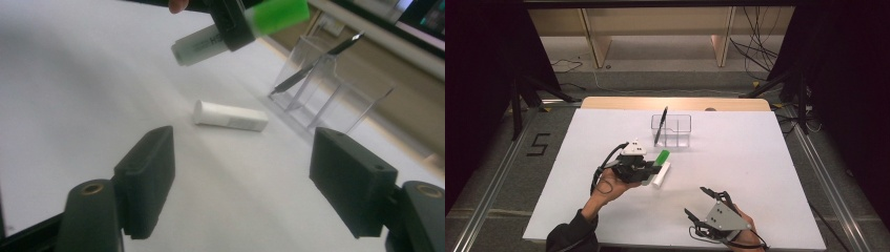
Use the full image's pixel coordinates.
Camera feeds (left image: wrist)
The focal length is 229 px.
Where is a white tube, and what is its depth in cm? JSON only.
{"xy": [230, 115], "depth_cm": 25.8}
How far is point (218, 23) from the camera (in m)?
0.183
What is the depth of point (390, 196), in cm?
6.8
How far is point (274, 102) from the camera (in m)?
0.361
